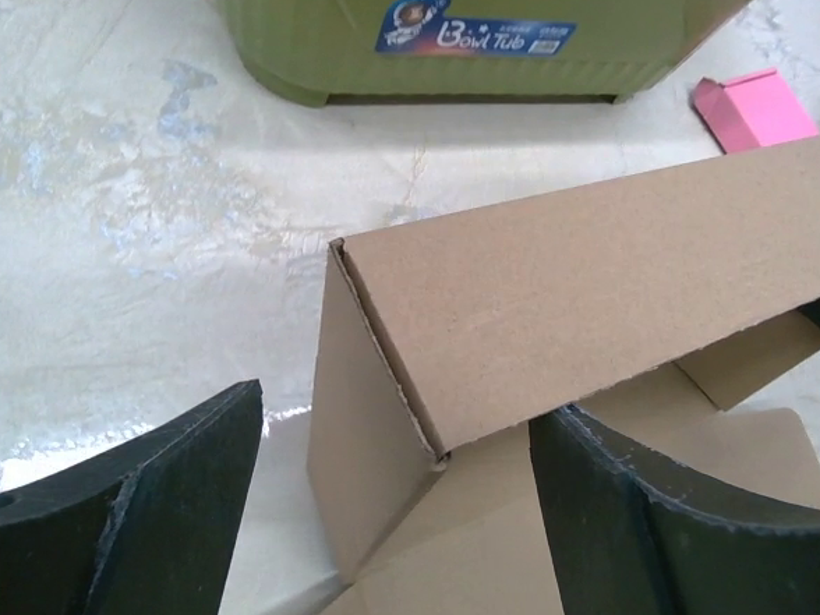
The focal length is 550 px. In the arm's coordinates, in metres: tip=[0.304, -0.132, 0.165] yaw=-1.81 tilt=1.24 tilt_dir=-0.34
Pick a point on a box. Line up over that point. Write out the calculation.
Box: pixel (639, 296)
Where the gripper would land: (393, 396)
Error right in the picture ~ 0.060 m
Error up in the picture ~ 0.024 m
Picture right, in the arm's axes = (cos(yaw), sin(yaw)) = (cos(-1.81), sin(-1.81)) = (-0.237, -0.972)
Picture up, in the arm's axes = (-sin(yaw), cos(yaw)) = (0.972, -0.237)
Move = error right * picture right + error up * picture up = 0.060 * (-0.237, -0.972) + 0.024 * (0.972, -0.237) = (0.009, -0.064) m
Target = tip + move = (0.304, -0.132) + (0.009, -0.064) = (0.313, -0.196) m
Length of the move = sqrt(0.009**2 + (-0.064)**2) = 0.065 m
Lined up already (within 0.02 m)? 0.065 >= 0.02, so no
